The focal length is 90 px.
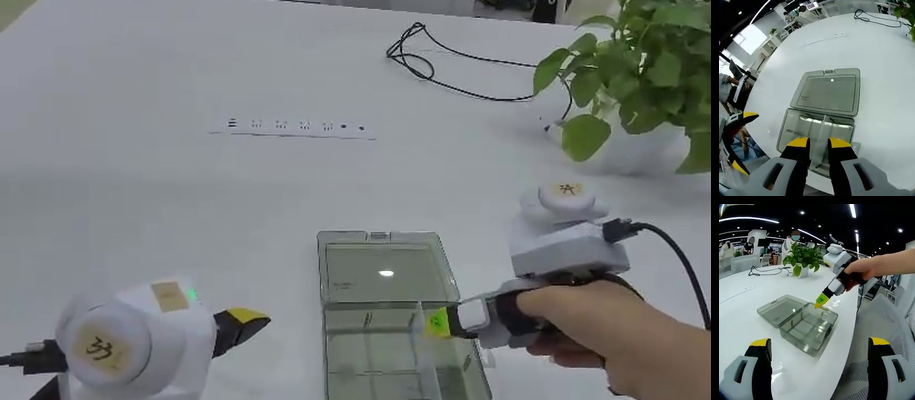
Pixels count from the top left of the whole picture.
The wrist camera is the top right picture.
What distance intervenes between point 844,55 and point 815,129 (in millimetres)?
248

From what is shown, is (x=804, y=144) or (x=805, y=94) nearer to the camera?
(x=804, y=144)

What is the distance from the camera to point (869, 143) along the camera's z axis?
132mm

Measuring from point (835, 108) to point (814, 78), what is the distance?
11.4 centimetres

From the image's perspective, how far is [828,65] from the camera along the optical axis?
0.273 metres

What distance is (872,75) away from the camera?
18.6 centimetres

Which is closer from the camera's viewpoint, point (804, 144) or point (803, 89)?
point (804, 144)

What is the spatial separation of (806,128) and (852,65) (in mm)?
219

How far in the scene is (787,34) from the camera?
8.296 feet

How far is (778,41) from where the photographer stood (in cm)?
280.1

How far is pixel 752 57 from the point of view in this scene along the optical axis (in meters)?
3.317

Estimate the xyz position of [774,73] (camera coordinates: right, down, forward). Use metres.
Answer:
(-0.253, -0.145, 0.454)

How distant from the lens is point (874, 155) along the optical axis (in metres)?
0.114

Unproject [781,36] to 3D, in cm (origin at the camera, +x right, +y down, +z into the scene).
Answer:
(-142.0, -247.1, 258.1)

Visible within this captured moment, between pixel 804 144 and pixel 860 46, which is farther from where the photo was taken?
pixel 860 46

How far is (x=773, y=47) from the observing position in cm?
370.7

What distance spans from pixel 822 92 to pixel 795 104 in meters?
0.075

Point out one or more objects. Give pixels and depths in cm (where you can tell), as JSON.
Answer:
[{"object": "clear divider", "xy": [822, 130]}, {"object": "lid", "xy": [829, 92], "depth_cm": 19.8}, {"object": "tray", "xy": [794, 127], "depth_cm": 22.4}]
